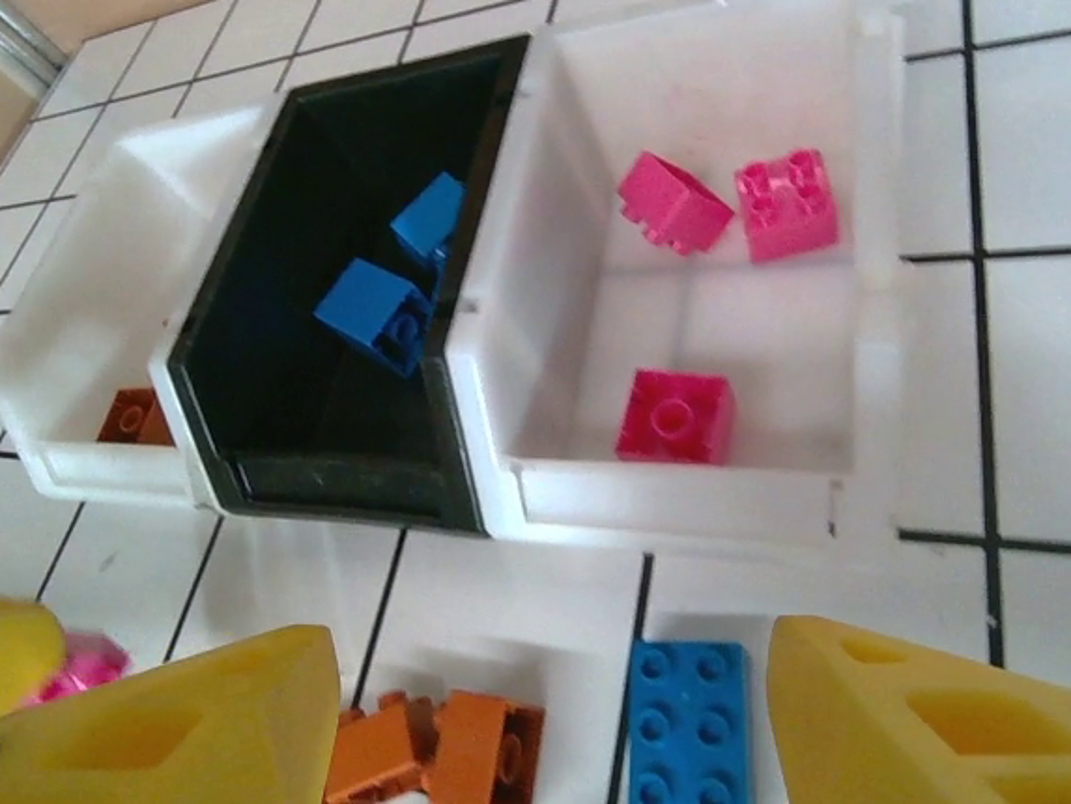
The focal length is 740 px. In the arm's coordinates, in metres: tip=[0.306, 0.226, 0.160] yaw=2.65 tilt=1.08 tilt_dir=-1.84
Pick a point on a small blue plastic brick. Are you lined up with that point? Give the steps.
Small blue plastic brick: pixel (688, 689)
Going straight down, the gripper lands at: (737, 761)
Gap right in the picture ≈ -0.010 m
Gap up in the picture ≈ 0.019 m
Picture right, in the arm's axes = (cos(yaw), sin(yaw)) = (cos(2.65), sin(2.65)) = (-0.882, 0.472)
Picture up, in the arm's axes = (-sin(yaw), cos(yaw)) = (-0.472, -0.882)
Move = gap right × picture right + gap up × picture up = -0.010 × (-0.882, 0.472) + 0.019 × (-0.472, -0.882) = (0.000, -0.021) m
Target = tip + move = (0.306, 0.226) + (0.000, -0.021) = (0.306, 0.205) m
Distance to move = √(0.000² + (-0.021)²) = 0.021 m
Lined up (within 0.02 m)? 0.021 ≥ 0.02, so no
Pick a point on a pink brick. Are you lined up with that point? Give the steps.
Pink brick: pixel (679, 414)
Going straight down, the gripper lands at: (737, 761)
Gap right in the picture ≈ -0.001 m
Gap up in the picture ≈ 0.102 m
Picture right, in the arm's axes = (cos(yaw), sin(yaw)) = (cos(2.65), sin(2.65)) = (-0.882, 0.472)
Picture up, in the arm's axes = (-sin(yaw), cos(yaw)) = (-0.472, -0.882)
Move = gap right × picture right + gap up × picture up = -0.001 × (-0.882, 0.472) + 0.102 × (-0.472, -0.882) = (-0.047, -0.090) m
Target = tip + move = (0.306, 0.226) + (-0.047, -0.090) = (0.259, 0.136) m
Distance to move = √((-0.047)² + (-0.090)²) = 0.102 m
Lined up (within 0.02 m)? 0.102 ≥ 0.02, so no
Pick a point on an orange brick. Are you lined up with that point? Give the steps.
Orange brick: pixel (481, 775)
Going straight down, the gripper lands at: (737, 761)
Gap right in the picture ≈ -0.069 m
Gap up in the picture ≈ -0.001 m
Picture right, in the arm's axes = (cos(yaw), sin(yaw)) = (cos(2.65), sin(2.65)) = (-0.882, 0.472)
Picture up, in the arm's axes = (-sin(yaw), cos(yaw)) = (-0.472, -0.882)
Move = gap right × picture right + gap up × picture up = -0.069 × (-0.882, 0.472) + (-0.001) × (-0.472, -0.882) = (0.061, -0.032) m
Target = tip + move = (0.306, 0.226) + (0.061, -0.032) = (0.367, 0.194) m
Distance to move = √(0.061² + (-0.032)²) = 0.069 m
Lined up (within 0.02 m)? 0.069 ≥ 0.02, so no
